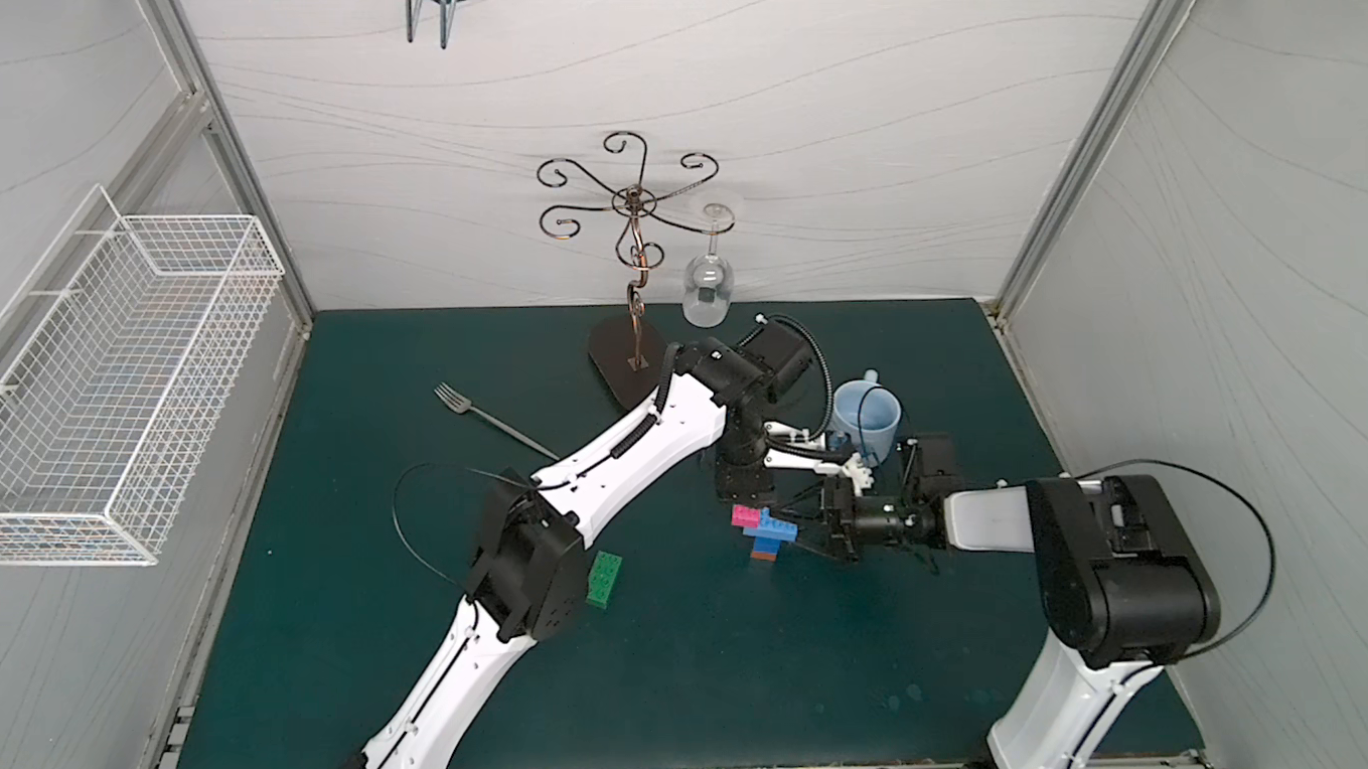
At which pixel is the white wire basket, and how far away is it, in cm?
(82, 416), 69.9 cm
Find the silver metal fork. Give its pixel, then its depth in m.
(453, 399), 1.133 m
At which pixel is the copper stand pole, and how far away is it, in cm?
(634, 206), 91.6 cm
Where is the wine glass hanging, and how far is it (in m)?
(709, 287), 1.001 m
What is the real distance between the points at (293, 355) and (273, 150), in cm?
34.8
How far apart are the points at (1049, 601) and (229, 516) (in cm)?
100.4
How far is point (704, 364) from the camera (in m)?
0.68
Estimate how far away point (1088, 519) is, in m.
0.54
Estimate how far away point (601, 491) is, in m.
0.59
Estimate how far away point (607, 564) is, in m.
0.93
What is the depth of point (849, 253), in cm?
117.1
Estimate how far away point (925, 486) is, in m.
0.82
